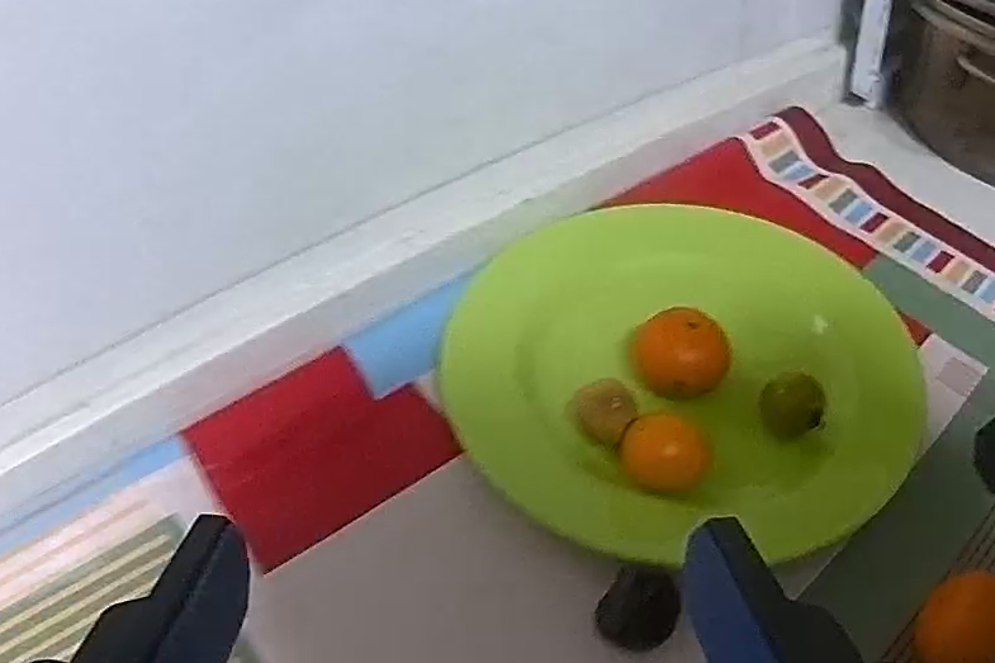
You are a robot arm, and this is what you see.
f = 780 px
Suppose the left side of the image were blacked out. Would the big orange @ (676, 351) be hidden? Answer: no
If one were laid flat on top of the other, which could completely hide the other from above, the green plate @ (549, 317) or the big orange @ (676, 351)? Answer: the green plate
Pulling the big orange @ (676, 351) toward the side edge of the photo it's farthest from: left or right? Answer: left
